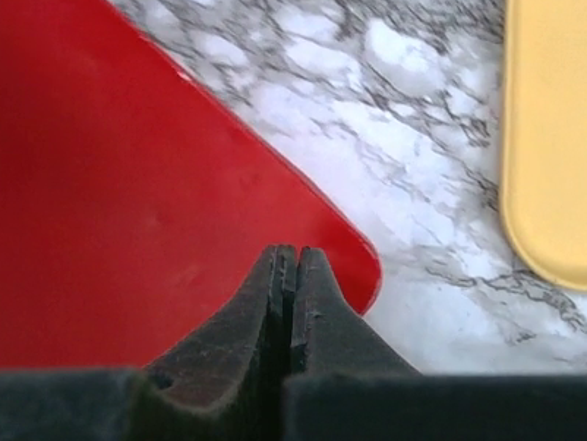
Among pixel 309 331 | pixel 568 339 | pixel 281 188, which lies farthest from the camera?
pixel 568 339

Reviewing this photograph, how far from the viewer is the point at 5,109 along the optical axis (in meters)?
0.197

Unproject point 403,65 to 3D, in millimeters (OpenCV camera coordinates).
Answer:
(46, -64, 258)

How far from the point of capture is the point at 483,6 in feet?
0.841

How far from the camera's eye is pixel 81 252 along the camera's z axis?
0.645 feet

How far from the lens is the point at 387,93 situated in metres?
0.258

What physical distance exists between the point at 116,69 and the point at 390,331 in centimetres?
14.5

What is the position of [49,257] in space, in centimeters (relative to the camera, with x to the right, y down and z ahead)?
(-7.4, 1.1, 19.7)

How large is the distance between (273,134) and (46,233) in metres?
0.100

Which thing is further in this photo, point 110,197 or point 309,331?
point 110,197

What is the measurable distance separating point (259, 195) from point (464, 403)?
6.38 inches

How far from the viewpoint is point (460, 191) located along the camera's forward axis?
0.257 metres

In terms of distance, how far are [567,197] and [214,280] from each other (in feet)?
0.489

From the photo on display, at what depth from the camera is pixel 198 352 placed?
8.6cm

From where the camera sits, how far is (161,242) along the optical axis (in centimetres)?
19.5

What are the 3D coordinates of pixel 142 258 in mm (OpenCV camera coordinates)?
(-45, 11, 196)

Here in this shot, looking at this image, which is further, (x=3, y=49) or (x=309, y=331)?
(x=3, y=49)

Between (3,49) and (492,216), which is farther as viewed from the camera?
(492,216)

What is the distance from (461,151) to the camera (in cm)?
25.7

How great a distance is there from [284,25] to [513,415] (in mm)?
246

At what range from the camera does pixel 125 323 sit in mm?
196

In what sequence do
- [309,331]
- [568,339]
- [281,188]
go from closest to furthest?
[309,331] → [281,188] → [568,339]

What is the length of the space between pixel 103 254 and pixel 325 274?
0.099 meters
